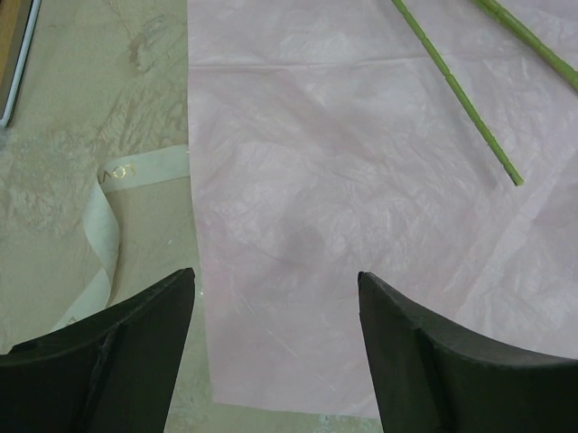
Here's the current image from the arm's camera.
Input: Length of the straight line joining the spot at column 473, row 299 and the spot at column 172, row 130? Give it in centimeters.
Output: 26.5
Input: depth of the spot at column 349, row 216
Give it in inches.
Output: 10.5
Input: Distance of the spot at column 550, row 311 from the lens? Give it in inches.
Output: 10.2
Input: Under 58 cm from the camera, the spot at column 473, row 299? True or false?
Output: True.
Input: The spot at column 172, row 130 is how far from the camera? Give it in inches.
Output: 10.8
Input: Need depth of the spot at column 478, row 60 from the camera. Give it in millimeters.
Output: 254
